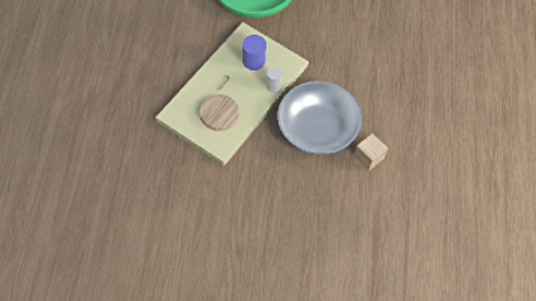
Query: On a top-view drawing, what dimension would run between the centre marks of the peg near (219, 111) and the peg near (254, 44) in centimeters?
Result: 10.1
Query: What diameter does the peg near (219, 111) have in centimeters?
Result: 5.3
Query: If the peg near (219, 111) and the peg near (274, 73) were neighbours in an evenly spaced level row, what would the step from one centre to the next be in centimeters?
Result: 8.8
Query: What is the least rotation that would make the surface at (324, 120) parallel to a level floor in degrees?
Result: 0
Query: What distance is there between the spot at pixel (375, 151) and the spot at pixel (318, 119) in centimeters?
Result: 9.9
